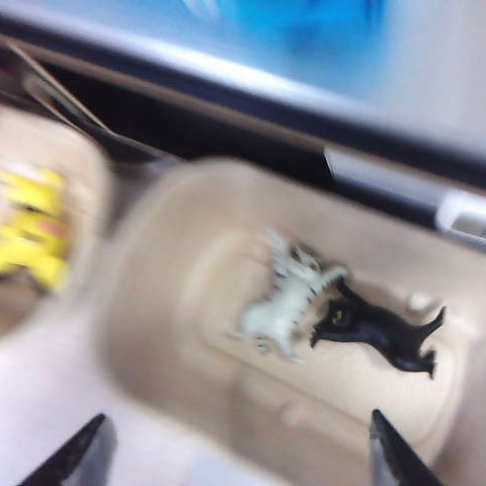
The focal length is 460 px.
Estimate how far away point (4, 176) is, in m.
0.284
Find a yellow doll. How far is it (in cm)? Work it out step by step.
Location: (23, 235)
Opposite edges: (17, 272), (35, 171)
Size in the image = sqrt((35 - 17)^2 + (272 - 171)^2) = 103 px
Actual size: about 5.8 cm
Distance = focal length * actual size / size in the image = 460 * 5.8 / 103 = 25.9 cm
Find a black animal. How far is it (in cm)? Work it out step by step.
Location: (377, 325)
Opposite edges: (326, 313), (425, 339)
Size in the image = sqrt((425 - 326)^2 + (339 - 313)^2) = 102 px
Actual size: about 4.7 cm
Distance = focal length * actual size / size in the image = 460 * 4.7 / 102 = 21.2 cm
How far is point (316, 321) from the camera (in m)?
0.231
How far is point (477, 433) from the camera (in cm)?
19.6
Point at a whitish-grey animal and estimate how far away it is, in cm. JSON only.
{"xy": [284, 299], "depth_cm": 23.3}
